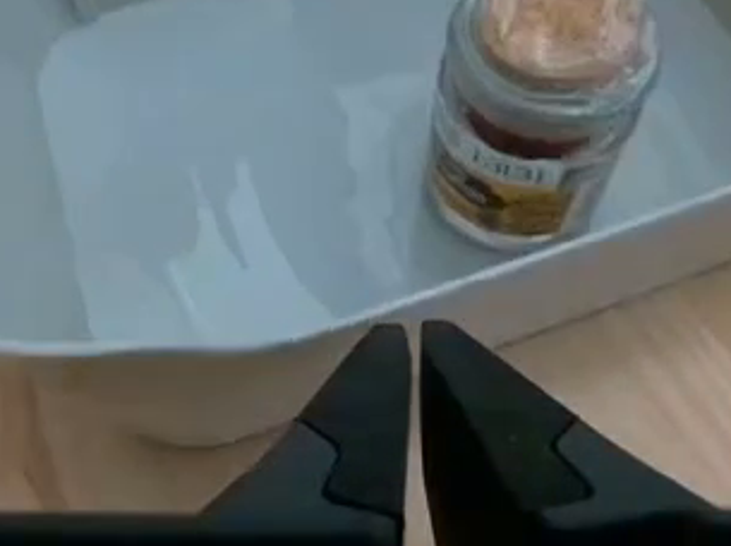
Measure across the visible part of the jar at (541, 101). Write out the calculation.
Actual size ~ 3.6 cm
Edges: (440, 82), (635, 119)
Apparent size = sqrt((635 - 440)**2 + (119 - 82)**2) = 198 px
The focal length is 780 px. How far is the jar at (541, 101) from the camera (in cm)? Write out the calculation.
Depth = focal length * actual size / apparent size = 780 * 3.6 / 198 = 14.2 cm
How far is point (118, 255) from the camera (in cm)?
18.0
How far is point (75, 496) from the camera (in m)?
0.154
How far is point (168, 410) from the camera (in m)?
0.130
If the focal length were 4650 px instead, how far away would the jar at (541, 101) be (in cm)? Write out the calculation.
Depth = focal length * actual size / apparent size = 4650 * 3.6 / 198 = 84.5 cm
